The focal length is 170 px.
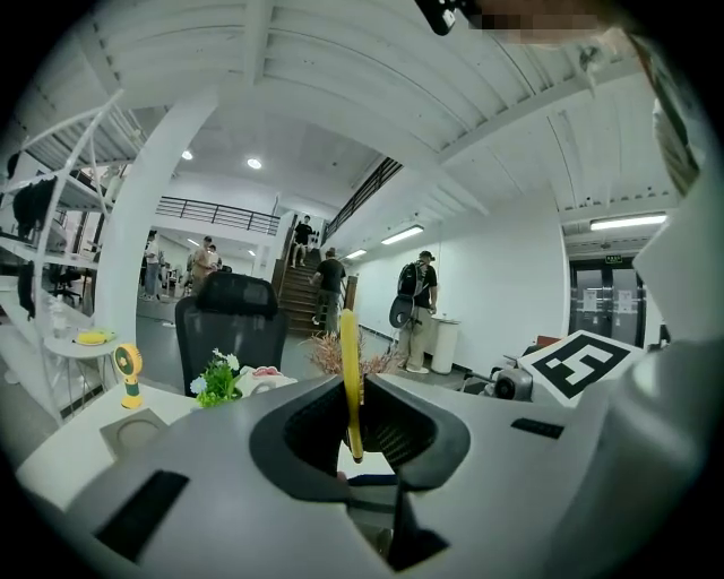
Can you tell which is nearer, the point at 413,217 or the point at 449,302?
the point at 449,302

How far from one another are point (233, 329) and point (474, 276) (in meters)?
2.899

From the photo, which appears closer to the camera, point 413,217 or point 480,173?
point 480,173

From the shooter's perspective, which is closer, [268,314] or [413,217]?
[268,314]

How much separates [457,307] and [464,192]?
1702 mm

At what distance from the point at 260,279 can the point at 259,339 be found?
11.14 inches

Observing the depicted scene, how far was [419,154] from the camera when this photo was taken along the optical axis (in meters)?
1.498

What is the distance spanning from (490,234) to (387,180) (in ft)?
6.209

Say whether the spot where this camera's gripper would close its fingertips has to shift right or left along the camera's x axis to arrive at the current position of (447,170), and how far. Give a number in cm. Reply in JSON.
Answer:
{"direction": "right", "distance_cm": 100.7}

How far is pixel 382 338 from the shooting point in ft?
13.074

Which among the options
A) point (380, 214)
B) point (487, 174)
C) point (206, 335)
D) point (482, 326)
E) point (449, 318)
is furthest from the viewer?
point (380, 214)

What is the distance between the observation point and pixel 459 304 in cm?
249.5

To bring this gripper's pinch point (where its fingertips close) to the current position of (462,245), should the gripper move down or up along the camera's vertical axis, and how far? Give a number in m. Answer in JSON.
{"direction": "up", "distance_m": 0.799}

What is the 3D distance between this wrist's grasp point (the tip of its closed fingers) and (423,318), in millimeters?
2382

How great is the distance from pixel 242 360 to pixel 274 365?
15.2 centimetres

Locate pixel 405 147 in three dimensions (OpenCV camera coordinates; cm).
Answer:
(46.7, -147.8, 143.9)

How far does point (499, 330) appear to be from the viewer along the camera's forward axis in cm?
187.1

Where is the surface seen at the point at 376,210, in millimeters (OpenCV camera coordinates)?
(291, -1470, 2997)

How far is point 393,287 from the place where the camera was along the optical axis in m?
4.110

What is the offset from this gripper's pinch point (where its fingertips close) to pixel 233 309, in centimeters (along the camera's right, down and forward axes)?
(-56.5, 3.2, 54.0)

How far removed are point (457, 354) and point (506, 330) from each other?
81.9 cm

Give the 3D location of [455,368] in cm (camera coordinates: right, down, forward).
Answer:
(145.6, 120.4, 229.5)

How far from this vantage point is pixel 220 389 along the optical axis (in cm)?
27.4

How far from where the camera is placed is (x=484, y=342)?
79.37 inches

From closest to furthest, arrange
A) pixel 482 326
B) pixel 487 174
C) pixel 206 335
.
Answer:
pixel 206 335 → pixel 487 174 → pixel 482 326

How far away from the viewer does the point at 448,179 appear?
1688 mm

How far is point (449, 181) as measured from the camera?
1.729 meters
